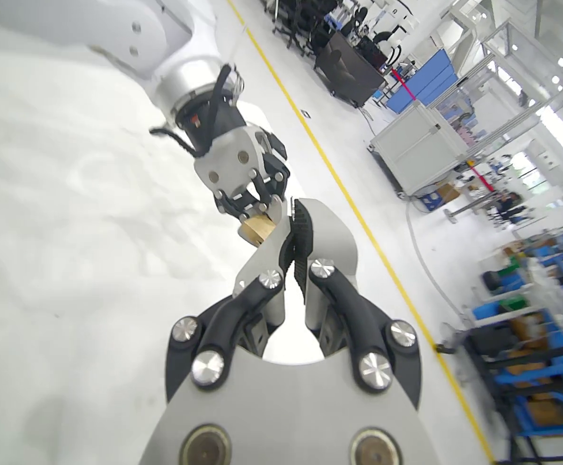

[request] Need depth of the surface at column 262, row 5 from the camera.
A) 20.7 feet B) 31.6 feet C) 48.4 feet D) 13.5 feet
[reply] D
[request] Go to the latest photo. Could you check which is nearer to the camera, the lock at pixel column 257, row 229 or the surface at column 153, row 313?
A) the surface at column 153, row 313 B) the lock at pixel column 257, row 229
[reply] B
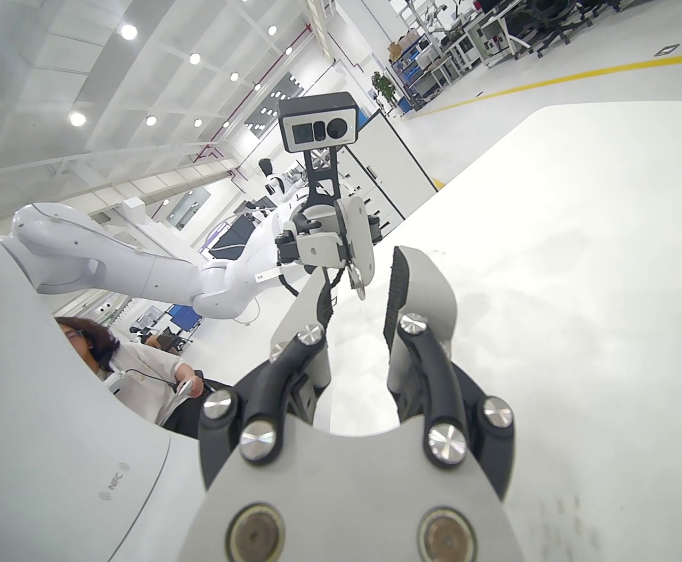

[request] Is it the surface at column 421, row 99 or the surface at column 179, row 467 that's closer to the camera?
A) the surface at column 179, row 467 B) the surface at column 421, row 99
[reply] A
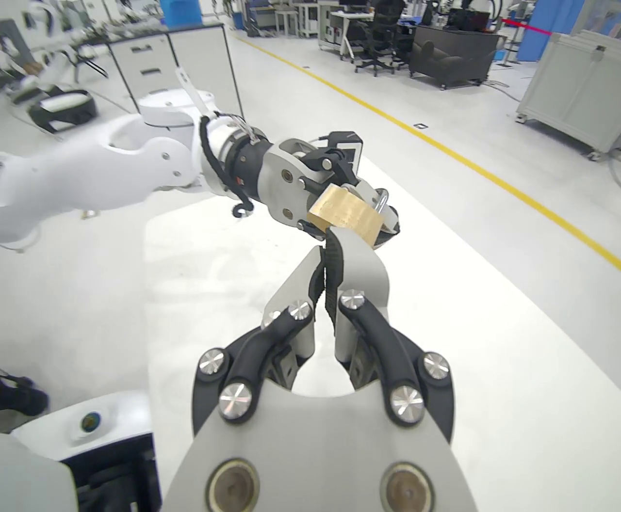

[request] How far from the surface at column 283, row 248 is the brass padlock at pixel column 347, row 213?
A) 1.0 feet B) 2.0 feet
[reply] A
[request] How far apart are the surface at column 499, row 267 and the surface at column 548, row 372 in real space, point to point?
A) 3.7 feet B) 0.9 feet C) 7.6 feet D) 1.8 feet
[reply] A
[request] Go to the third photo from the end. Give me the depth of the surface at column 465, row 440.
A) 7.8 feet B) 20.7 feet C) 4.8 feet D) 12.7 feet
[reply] C
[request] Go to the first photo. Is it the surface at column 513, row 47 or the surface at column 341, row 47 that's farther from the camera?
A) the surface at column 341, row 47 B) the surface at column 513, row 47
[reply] A
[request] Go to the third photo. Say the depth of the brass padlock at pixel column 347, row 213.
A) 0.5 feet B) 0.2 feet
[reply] A
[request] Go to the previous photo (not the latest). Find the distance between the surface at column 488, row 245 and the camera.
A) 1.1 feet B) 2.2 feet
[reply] A
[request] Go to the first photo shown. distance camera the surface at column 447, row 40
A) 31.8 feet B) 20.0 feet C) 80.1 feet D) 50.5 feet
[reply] B
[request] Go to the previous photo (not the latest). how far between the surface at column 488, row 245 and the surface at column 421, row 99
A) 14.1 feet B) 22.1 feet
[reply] B
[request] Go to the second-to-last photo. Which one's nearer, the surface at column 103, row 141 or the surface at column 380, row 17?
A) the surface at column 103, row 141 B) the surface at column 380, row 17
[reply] A
